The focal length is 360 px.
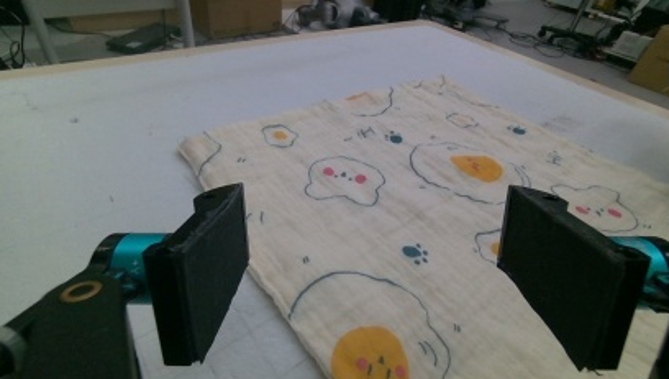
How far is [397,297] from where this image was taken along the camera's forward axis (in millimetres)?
176

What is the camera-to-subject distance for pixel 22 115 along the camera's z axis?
263mm

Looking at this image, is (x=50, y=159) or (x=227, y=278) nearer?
(x=227, y=278)

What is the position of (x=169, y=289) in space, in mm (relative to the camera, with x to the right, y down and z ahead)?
(-30, 18, 65)

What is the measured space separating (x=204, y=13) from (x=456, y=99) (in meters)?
2.224

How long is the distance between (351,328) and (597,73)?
323.7 cm

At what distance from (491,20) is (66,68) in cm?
374.3

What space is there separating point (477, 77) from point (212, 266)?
42.6 centimetres

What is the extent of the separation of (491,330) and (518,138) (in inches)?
8.18

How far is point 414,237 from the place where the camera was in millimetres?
210

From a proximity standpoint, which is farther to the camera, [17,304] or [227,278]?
[17,304]

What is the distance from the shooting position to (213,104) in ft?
1.004

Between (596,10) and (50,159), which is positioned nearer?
(50,159)

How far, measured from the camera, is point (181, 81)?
0.332 m

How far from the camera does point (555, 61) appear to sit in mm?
2675

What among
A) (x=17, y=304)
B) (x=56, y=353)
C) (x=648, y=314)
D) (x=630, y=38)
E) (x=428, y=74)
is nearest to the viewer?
(x=56, y=353)

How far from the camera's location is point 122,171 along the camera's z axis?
0.227m

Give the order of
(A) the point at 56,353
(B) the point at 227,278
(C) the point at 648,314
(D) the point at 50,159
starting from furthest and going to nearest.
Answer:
1. (D) the point at 50,159
2. (C) the point at 648,314
3. (B) the point at 227,278
4. (A) the point at 56,353

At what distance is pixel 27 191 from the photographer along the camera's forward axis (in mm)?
206

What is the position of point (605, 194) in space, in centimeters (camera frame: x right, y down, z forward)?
(20.5, 0.4, 26.3)

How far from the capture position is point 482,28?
10.369 ft

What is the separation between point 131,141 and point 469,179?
0.244m

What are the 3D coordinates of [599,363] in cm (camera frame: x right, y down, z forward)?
(5.0, 3.3, 6.5)
